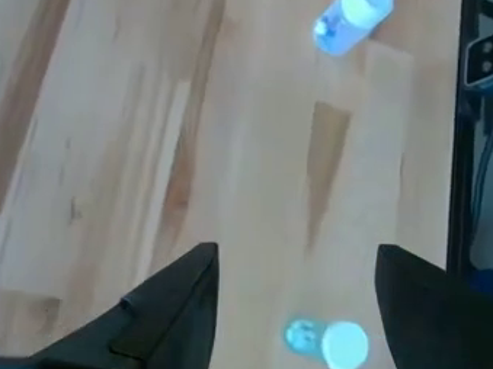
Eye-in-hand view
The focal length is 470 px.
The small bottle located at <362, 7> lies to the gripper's right.
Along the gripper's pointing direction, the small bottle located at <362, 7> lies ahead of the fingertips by 9.4 in.
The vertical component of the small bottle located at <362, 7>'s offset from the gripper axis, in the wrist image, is 2.4 in up.
